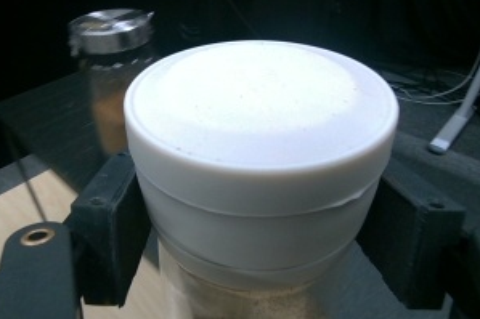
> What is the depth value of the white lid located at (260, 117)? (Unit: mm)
About 67 mm from the camera.
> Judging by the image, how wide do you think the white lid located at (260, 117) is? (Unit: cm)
About 5.0 cm across.
